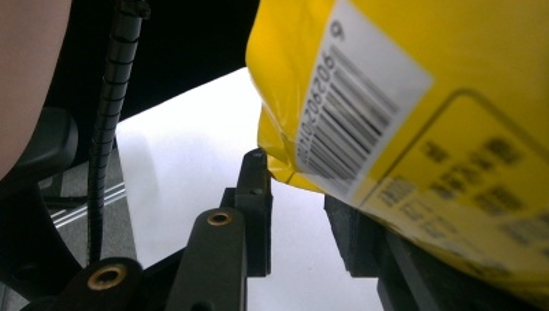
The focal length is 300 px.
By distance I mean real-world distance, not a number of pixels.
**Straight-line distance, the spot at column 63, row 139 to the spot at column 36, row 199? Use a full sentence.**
The distance separating the spot at column 63, row 139 and the spot at column 36, row 199 is roughly 8.5 centimeters.

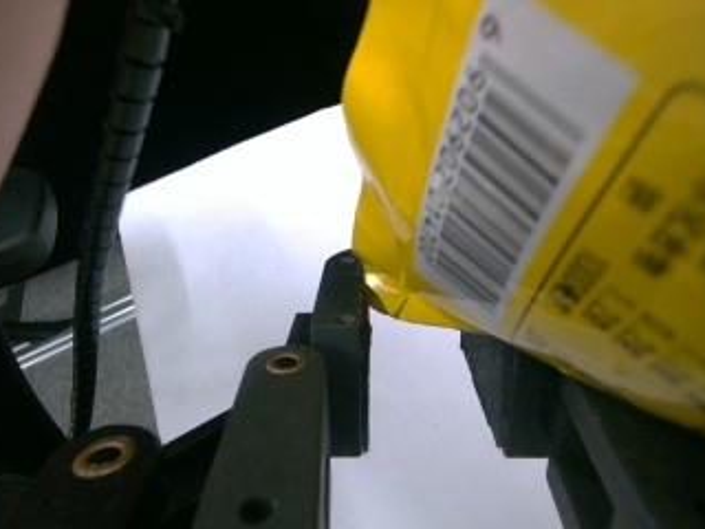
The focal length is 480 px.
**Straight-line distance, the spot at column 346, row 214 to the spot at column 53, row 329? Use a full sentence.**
The distance separating the spot at column 346, row 214 and the spot at column 53, row 329 is roughly 110.6 centimeters.

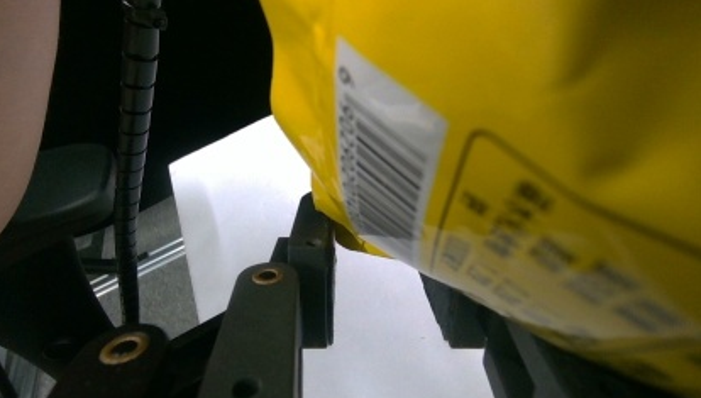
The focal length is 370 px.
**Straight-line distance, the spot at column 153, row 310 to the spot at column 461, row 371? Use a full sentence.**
The distance separating the spot at column 153, row 310 and the spot at column 461, row 371 is roughly 108.7 centimeters.

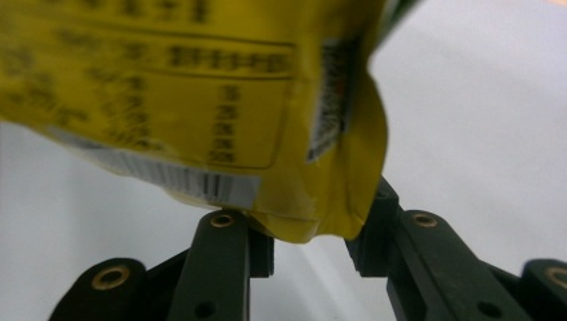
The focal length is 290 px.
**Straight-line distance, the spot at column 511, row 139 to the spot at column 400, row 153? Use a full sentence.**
The distance separating the spot at column 511, row 139 and the spot at column 400, row 153 is roughly 7.3 centimeters.

